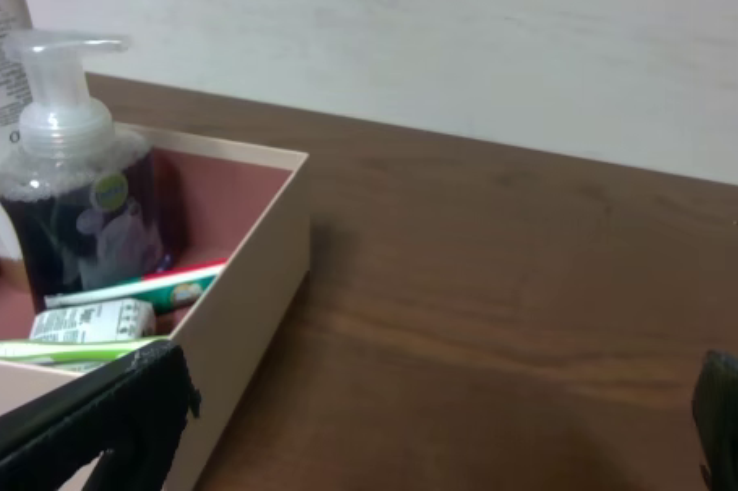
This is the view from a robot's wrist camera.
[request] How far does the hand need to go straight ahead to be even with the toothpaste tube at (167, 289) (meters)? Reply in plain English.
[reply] The remaining forward travel before the fingers are even with the toothpaste tube at (167, 289) is 0.186 metres.
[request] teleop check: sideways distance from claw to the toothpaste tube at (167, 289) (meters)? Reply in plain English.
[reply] The arm's lateral step to align the jaws with the toothpaste tube at (167, 289) is 0.159 metres left.
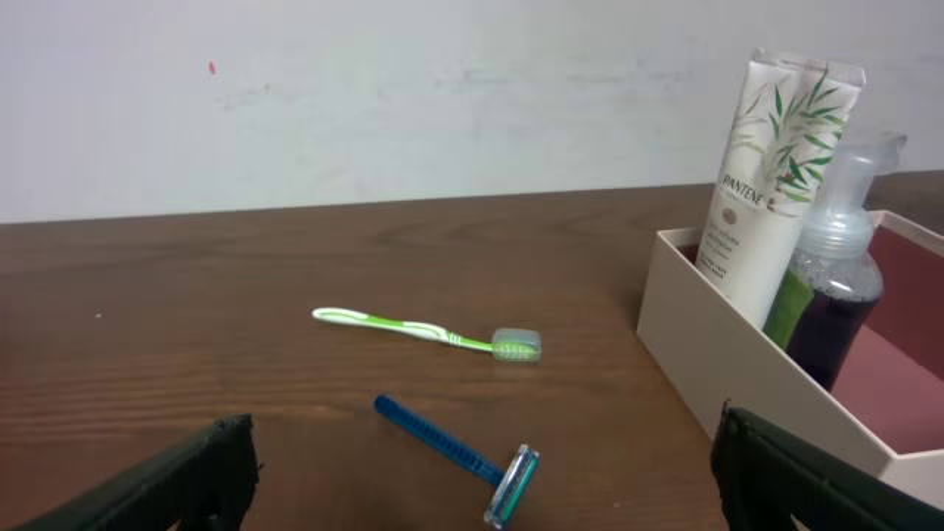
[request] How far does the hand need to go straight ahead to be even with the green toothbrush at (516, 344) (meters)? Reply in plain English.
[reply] The remaining forward travel before the fingers are even with the green toothbrush at (516, 344) is 0.223 metres.
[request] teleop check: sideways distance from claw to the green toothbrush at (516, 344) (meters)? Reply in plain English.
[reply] The arm's lateral step to align the jaws with the green toothbrush at (516, 344) is 0.031 metres right.
